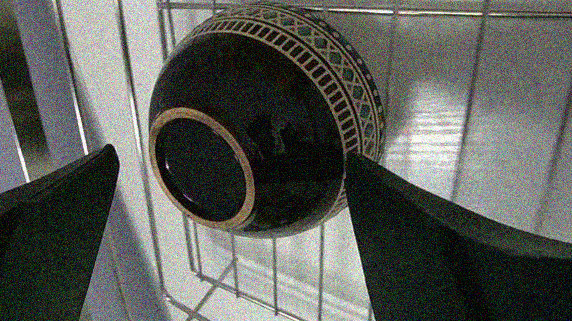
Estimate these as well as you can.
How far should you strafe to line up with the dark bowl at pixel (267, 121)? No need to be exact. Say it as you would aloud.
right by thirteen millimetres

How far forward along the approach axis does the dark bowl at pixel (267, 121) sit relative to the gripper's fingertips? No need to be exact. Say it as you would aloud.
eight millimetres

